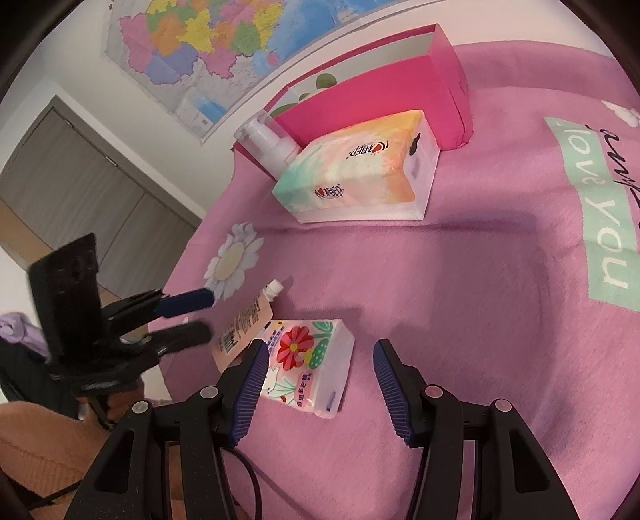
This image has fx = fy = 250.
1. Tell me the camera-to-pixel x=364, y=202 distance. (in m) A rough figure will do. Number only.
0.17
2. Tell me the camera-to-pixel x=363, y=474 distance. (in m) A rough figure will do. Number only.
0.10
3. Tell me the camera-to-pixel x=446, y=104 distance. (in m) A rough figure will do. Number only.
0.14
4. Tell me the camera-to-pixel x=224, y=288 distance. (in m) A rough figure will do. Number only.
0.29
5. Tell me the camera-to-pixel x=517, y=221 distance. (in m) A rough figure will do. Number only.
0.11
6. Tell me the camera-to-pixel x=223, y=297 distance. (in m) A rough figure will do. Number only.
0.29
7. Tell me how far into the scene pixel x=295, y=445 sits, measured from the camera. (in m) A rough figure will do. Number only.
0.13
